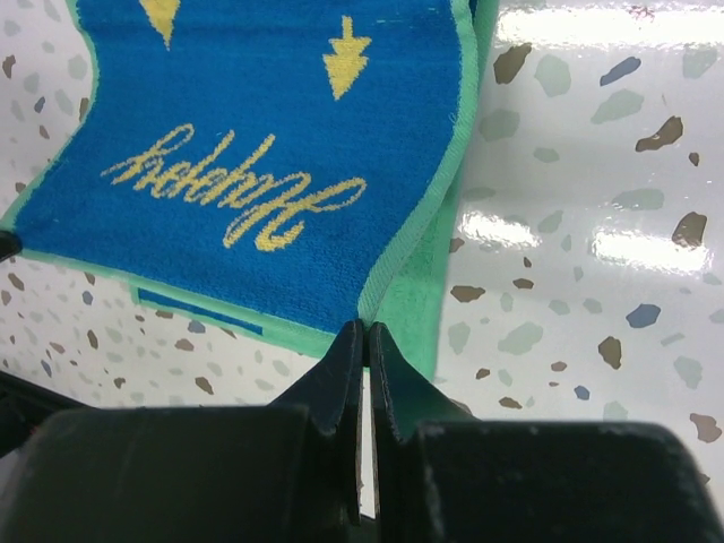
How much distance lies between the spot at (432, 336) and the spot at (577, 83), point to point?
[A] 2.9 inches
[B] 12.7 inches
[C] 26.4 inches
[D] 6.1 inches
[D] 6.1 inches
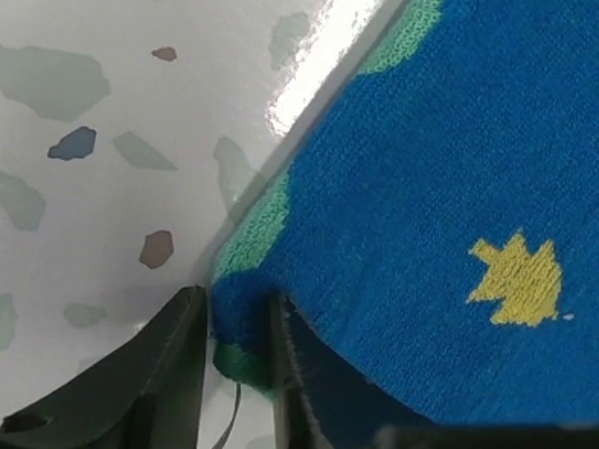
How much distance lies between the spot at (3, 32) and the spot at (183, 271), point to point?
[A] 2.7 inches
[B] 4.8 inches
[A] 2.7 inches
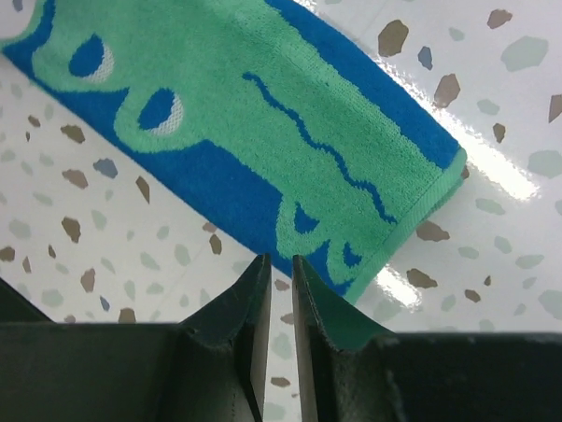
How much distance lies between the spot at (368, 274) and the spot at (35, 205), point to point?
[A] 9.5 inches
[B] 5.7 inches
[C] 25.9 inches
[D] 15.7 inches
[A] 9.5 inches
